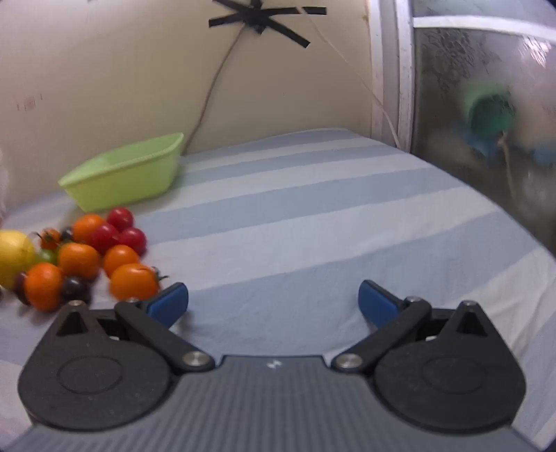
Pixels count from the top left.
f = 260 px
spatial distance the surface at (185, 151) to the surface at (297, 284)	0.419 metres.
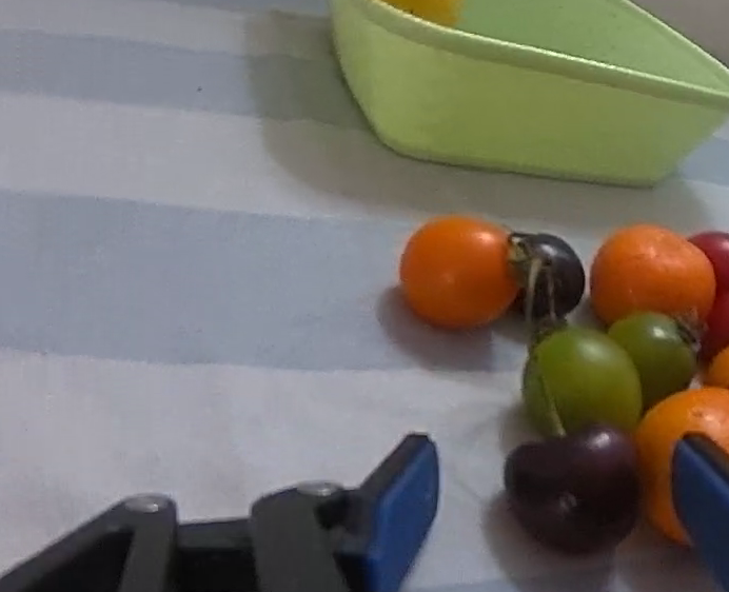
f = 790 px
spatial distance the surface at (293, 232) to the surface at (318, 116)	0.078 metres.
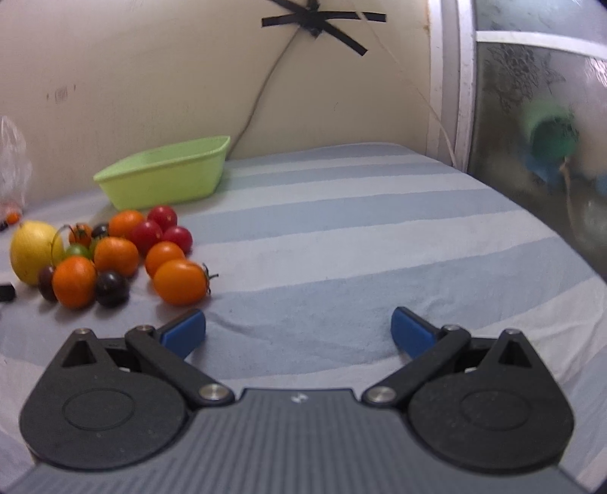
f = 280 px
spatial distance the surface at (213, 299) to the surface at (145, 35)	0.495 metres.
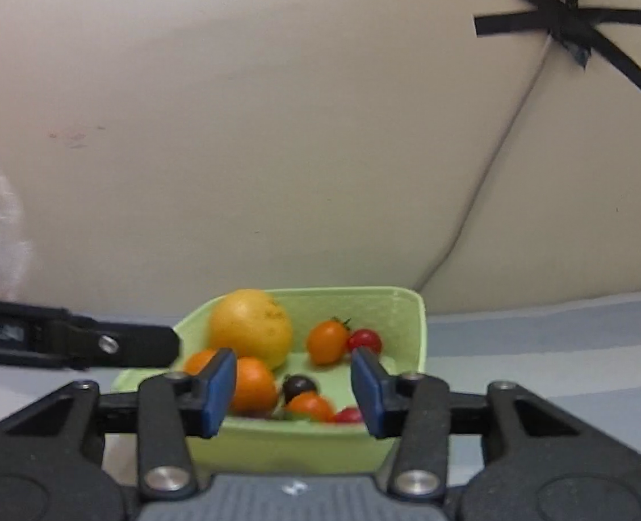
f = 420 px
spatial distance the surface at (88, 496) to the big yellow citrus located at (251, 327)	0.246 metres.
